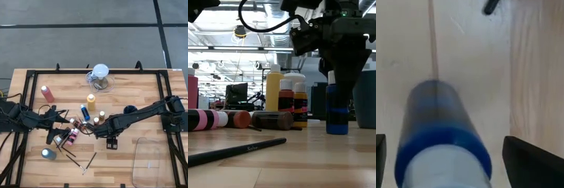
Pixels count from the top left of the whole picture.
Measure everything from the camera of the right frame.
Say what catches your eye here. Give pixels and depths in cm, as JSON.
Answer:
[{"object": "small blue paint bottle", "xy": [441, 155], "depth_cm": 6.7}]

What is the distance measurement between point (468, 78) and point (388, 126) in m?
0.06

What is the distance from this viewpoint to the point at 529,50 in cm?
15.3

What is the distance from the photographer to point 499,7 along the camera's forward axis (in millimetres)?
143

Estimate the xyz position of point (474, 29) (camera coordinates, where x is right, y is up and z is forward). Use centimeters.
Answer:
(0.2, 3.7, 14.4)

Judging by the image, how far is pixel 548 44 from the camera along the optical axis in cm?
15.5

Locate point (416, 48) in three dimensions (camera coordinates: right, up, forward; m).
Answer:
(-0.031, 0.027, 0.140)

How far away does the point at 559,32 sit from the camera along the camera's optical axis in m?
0.15

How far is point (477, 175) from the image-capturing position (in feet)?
0.20

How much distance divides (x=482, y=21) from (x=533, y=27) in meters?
0.03

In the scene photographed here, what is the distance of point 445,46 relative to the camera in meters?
0.14

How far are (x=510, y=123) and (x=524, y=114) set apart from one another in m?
0.01

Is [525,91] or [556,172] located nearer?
[556,172]

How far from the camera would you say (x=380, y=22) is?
132 mm

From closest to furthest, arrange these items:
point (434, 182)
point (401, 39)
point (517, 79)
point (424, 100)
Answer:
point (434, 182) → point (424, 100) → point (401, 39) → point (517, 79)

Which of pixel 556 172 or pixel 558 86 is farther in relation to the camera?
pixel 558 86

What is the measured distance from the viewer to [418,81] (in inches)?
5.70

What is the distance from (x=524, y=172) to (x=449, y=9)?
0.09m
